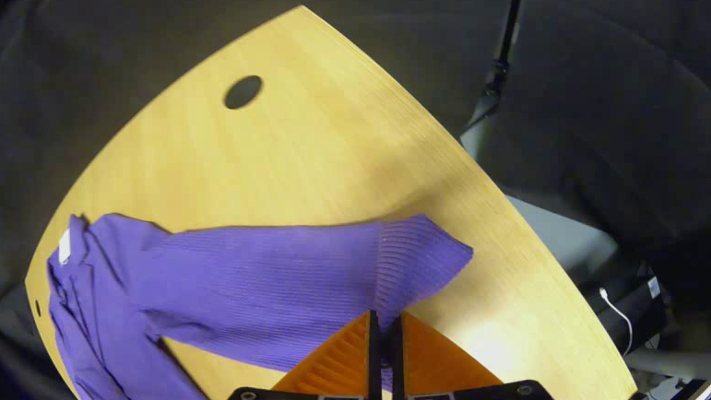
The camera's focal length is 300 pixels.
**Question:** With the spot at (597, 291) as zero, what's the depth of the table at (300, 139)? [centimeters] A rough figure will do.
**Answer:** -15 cm

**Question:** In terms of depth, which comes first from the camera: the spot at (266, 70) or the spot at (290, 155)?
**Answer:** the spot at (290, 155)

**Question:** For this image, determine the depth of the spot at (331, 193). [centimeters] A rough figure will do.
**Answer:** 24 cm

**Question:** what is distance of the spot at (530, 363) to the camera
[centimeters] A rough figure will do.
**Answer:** 15 cm

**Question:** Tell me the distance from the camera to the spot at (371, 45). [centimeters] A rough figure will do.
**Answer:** 45 cm

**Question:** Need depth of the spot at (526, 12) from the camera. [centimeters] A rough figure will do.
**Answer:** 35 cm

